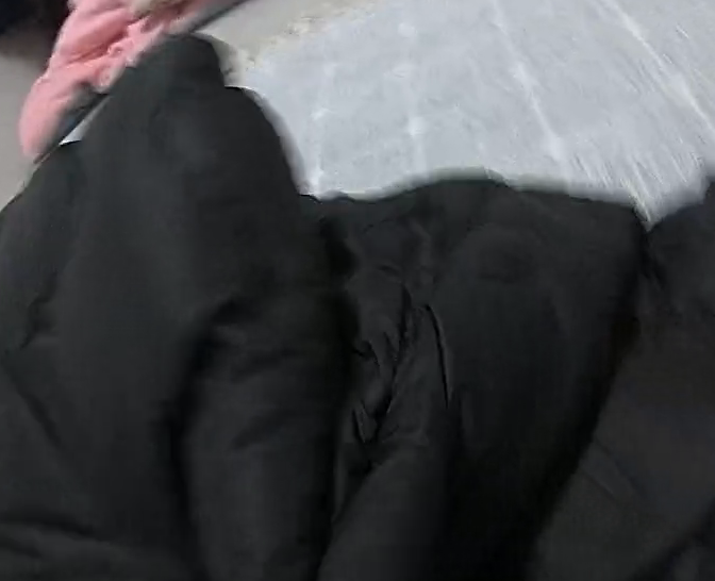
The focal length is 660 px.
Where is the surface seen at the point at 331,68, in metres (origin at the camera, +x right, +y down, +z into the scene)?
(-0.016, -0.161, 0.452)

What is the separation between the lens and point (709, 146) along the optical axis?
22.3 centimetres

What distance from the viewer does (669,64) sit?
10.39 inches

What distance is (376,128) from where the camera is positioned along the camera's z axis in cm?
35.9

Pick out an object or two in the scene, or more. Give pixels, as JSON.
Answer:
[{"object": "jacket", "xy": [192, 422]}]

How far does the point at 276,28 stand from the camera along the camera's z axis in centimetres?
59.6

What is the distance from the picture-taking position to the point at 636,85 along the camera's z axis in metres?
0.266

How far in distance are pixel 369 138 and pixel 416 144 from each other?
0.038 meters

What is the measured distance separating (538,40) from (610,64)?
5.7 centimetres

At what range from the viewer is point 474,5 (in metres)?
0.399

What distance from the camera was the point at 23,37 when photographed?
6.247ft

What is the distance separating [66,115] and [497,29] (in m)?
0.750

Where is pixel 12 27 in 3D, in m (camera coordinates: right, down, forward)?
(-1.123, -0.953, 1.875)

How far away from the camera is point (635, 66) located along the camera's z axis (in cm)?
27.5

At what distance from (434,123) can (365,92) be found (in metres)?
0.083
